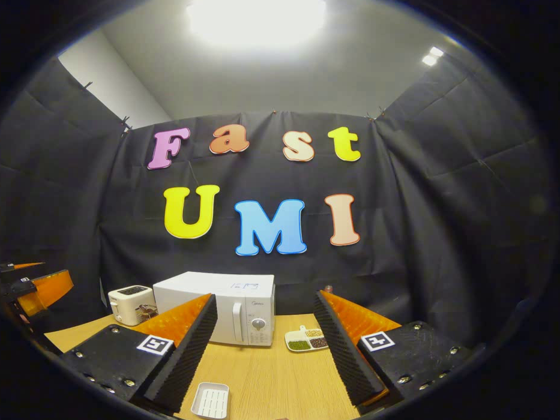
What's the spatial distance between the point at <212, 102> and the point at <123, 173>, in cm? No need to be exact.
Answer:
185 centimeters
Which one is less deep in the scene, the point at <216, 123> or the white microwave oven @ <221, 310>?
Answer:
the white microwave oven @ <221, 310>
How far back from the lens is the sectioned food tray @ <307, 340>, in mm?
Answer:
509 millimeters
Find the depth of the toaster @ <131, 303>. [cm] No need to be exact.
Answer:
47 centimeters
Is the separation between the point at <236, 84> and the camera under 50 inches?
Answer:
no
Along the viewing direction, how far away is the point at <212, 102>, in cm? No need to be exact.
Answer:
214 centimeters
